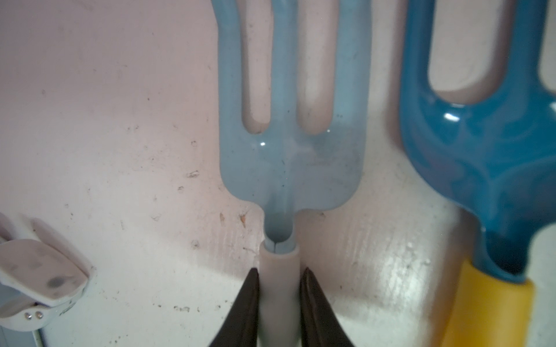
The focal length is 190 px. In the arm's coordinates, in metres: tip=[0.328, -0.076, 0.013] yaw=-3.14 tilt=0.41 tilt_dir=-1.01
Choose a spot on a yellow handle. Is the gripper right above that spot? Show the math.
Yellow handle: pixel (493, 304)
Going straight down, the gripper lands at: (278, 280)
Error right in the picture ≈ 0.077 m
Error up in the picture ≈ 0.012 m (measured parallel to the ground, though from here the point appears below the landing spot)
Picture right, in the arm's axes = (cos(yaw), sin(yaw)) = (cos(-3.14), sin(-3.14)) = (-1.000, -0.002)
Picture up, in the arm's axes = (-sin(yaw), cos(yaw)) = (0.002, -1.000)
Move = error right * picture right + error up * picture up = 0.077 * (-1.000, -0.002) + 0.012 * (0.002, -1.000) = (-0.077, -0.012) m
Goal = tip + move = (0.328, -0.076) + (-0.077, -0.012) = (0.251, -0.088) m
Distance to move = sqrt((-0.077)^2 + (-0.012)^2) = 0.078 m
Lined up (within 0.02 m)? 0.078 >= 0.02, so no
